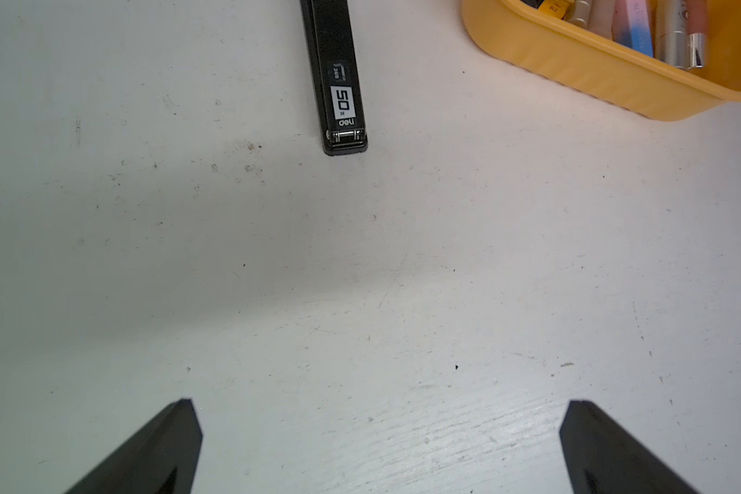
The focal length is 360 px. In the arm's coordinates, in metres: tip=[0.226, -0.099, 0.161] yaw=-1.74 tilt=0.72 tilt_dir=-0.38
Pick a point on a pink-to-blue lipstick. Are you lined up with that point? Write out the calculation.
Pink-to-blue lipstick: pixel (633, 20)
Going straight down, the gripper lands at: (351, 351)
Offset right in the picture ≈ 0.227 m
Offset up in the picture ≈ 0.244 m
Picture right, in the arm's axes = (cos(yaw), sin(yaw)) = (cos(-1.74), sin(-1.74)) = (-0.168, -0.986)
Picture up, in the arm's axes = (-sin(yaw), cos(yaw)) = (0.986, -0.168)
Move = offset right * picture right + offset up * picture up = 0.227 * (-0.168, -0.986) + 0.244 * (0.986, -0.168) = (0.202, -0.265) m
New position = tip + move = (0.226, -0.099) + (0.202, -0.265) = (0.428, -0.364) m
Length of the move = sqrt(0.202^2 + (-0.265)^2) = 0.333 m
Lined up (within 0.02 m)? 0.333 >= 0.02, so no
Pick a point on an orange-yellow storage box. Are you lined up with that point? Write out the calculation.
Orange-yellow storage box: pixel (582, 62)
Going straight down, the gripper lands at: (351, 351)
Offset right in the picture ≈ 0.161 m
Offset up in the picture ≈ 0.190 m
Picture right, in the arm's axes = (cos(yaw), sin(yaw)) = (cos(-1.74), sin(-1.74)) = (-0.168, -0.986)
Picture up, in the arm's axes = (-sin(yaw), cos(yaw)) = (0.986, -0.168)
Move = offset right * picture right + offset up * picture up = 0.161 * (-0.168, -0.986) + 0.190 * (0.986, -0.168) = (0.160, -0.191) m
New position = tip + move = (0.226, -0.099) + (0.160, -0.191) = (0.386, -0.290) m
Length of the move = sqrt(0.160^2 + (-0.191)^2) = 0.249 m
Lined up (within 0.02 m)? 0.249 >= 0.02, so no
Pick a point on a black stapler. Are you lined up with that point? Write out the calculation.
Black stapler: pixel (334, 33)
Going straight down, the gripper lands at: (351, 351)
Offset right in the picture ≈ -0.019 m
Offset up in the picture ≈ 0.184 m
Picture right, in the arm's axes = (cos(yaw), sin(yaw)) = (cos(-1.74), sin(-1.74)) = (-0.168, -0.986)
Picture up, in the arm's axes = (-sin(yaw), cos(yaw)) = (0.986, -0.168)
Move = offset right * picture right + offset up * picture up = -0.019 * (-0.168, -0.986) + 0.184 * (0.986, -0.168) = (0.185, -0.012) m
New position = tip + move = (0.226, -0.099) + (0.185, -0.012) = (0.411, -0.111) m
Length of the move = sqrt(0.185^2 + (-0.012)^2) = 0.185 m
Lined up (within 0.02 m)? 0.185 >= 0.02, so no
